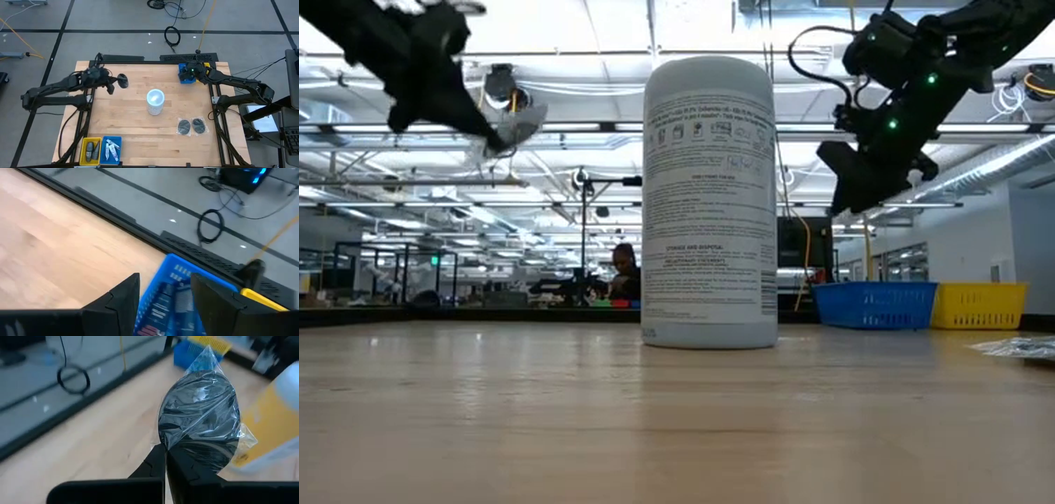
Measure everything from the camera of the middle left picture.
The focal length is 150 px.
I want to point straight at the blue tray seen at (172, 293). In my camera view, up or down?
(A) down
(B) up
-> (A)
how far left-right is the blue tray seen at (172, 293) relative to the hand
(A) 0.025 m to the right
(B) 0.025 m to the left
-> (A)
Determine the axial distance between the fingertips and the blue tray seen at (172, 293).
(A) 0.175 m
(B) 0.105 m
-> (B)
